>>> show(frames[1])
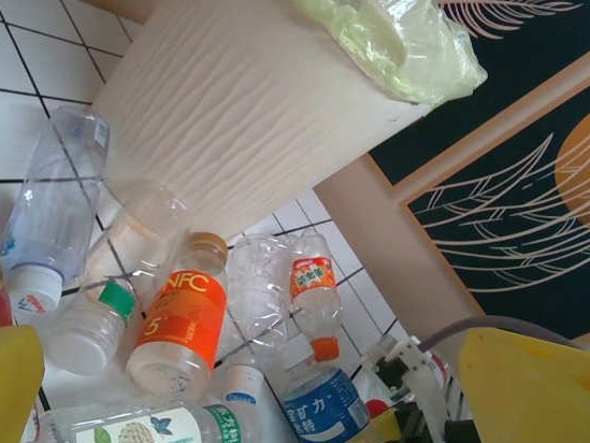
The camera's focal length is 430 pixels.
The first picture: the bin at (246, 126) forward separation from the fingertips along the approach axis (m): 0.253
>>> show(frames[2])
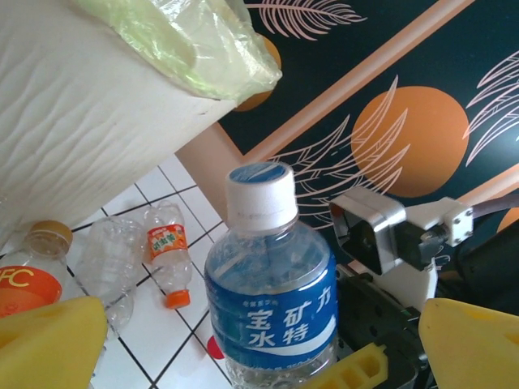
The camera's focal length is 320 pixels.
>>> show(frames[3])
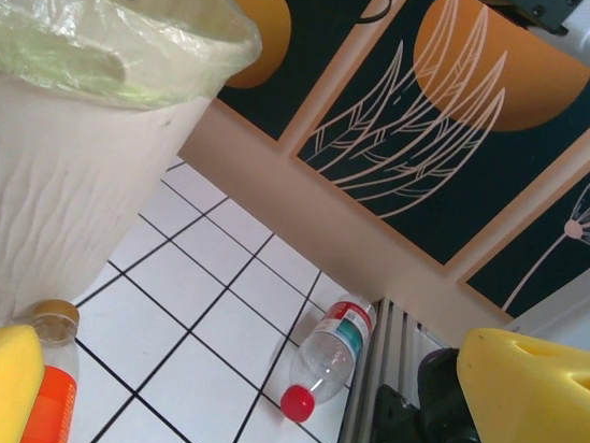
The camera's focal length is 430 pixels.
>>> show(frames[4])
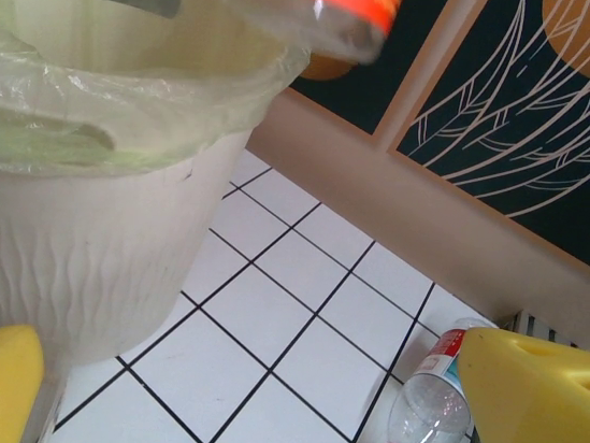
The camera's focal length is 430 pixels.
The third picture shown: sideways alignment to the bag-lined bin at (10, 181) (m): 0.154 left
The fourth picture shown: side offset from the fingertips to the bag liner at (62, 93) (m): 0.078 left
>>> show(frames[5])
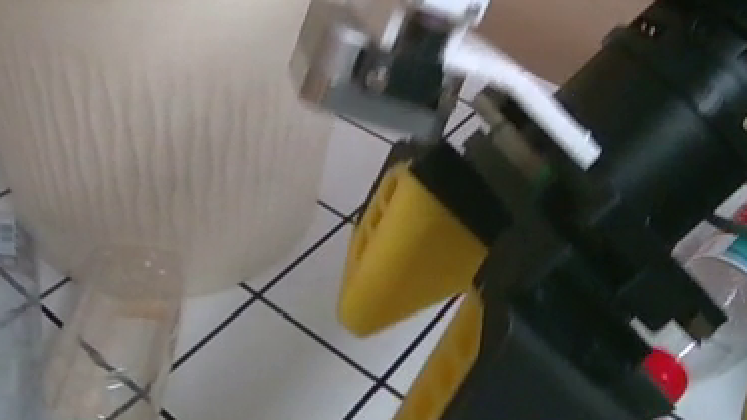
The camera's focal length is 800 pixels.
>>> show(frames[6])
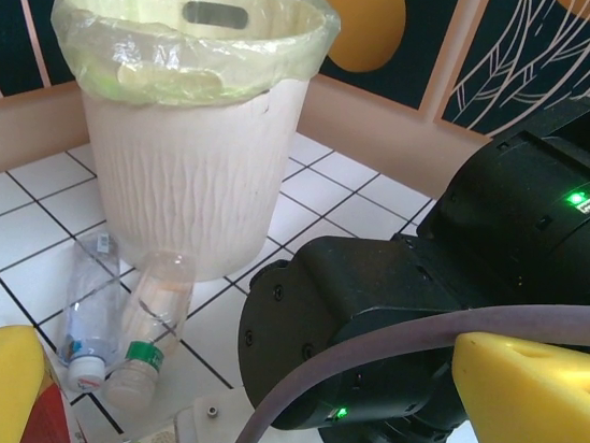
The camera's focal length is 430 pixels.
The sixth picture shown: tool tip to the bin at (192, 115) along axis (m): 0.290
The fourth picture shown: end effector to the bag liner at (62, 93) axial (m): 0.108
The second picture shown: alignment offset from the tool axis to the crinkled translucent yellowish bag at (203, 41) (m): 0.040 left / 0.070 up
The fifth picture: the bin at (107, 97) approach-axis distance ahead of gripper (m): 0.296
